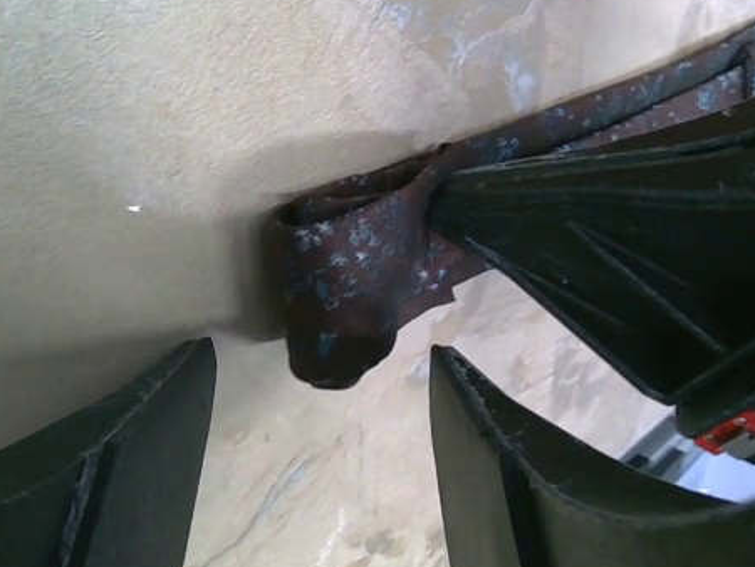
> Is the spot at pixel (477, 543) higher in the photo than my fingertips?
no
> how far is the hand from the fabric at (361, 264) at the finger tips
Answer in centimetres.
2.3 centimetres
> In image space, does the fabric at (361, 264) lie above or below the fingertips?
above
